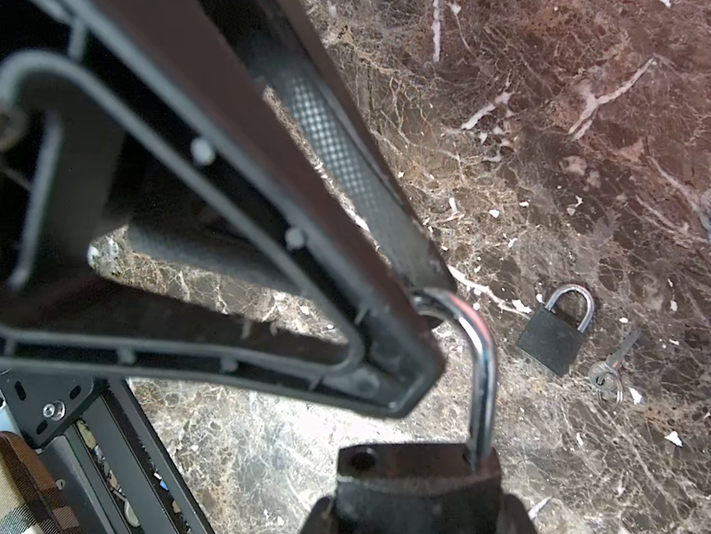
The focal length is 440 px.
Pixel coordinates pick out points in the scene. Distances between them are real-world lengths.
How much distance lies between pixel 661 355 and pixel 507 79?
0.195 metres

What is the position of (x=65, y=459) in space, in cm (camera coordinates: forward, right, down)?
(35.8, -21.1, 13.3)

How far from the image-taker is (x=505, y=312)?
0.893ft

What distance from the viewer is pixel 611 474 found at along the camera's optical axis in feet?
0.776

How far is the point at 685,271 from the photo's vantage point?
241mm

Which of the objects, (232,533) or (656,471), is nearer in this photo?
(656,471)

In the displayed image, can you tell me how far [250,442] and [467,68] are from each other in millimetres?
287

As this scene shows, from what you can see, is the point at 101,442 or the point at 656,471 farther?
the point at 101,442

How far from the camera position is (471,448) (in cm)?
8.3

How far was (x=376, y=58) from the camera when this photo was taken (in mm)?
338

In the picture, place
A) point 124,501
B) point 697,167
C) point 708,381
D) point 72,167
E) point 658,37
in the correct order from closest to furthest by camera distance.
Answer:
1. point 72,167
2. point 708,381
3. point 697,167
4. point 658,37
5. point 124,501

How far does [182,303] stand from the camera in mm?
84

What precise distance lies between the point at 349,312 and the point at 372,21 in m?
0.330

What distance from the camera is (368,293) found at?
0.067 meters

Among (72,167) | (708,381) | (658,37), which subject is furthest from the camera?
(658,37)

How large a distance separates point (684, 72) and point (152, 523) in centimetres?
45.6

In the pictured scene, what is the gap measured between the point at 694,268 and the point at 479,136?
0.155 meters

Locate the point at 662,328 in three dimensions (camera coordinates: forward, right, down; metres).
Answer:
(0.240, 0.182, 0.034)

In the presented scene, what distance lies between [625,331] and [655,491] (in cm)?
8.3

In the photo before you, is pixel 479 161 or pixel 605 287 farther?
pixel 479 161

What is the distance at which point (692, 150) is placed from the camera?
25.1 centimetres

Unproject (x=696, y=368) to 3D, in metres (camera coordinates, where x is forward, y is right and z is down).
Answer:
(0.230, 0.196, 0.055)

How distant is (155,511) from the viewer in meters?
0.330
